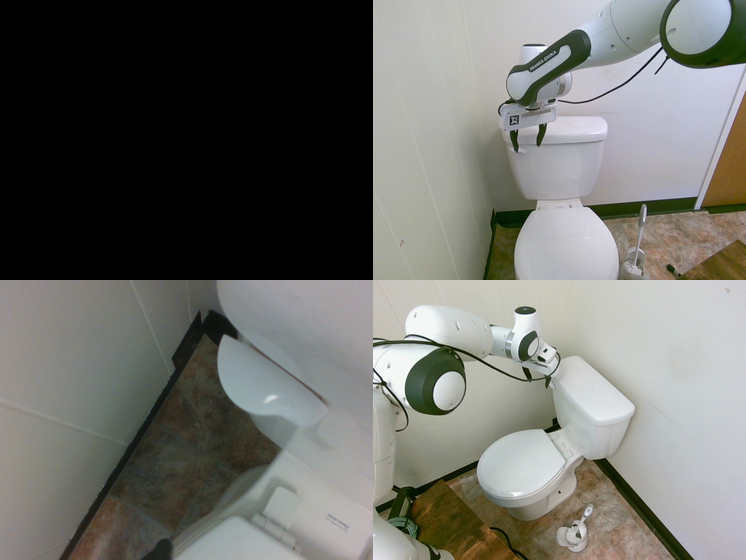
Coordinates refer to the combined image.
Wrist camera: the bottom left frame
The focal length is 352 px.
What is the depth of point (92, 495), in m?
0.702
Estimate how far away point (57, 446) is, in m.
0.441
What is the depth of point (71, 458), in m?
0.502
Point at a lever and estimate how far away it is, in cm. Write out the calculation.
Position in the image: (265, 385)
Edge pixels: (217, 359), (315, 424)
Size in pixels = sqrt((315 - 217)**2 + (424 - 359)**2) = 118 px
Actual size ~ 6.6 cm
Distance from the camera = focal length * actual size / size in pixels = 352 * 6.6 / 118 = 19.7 cm
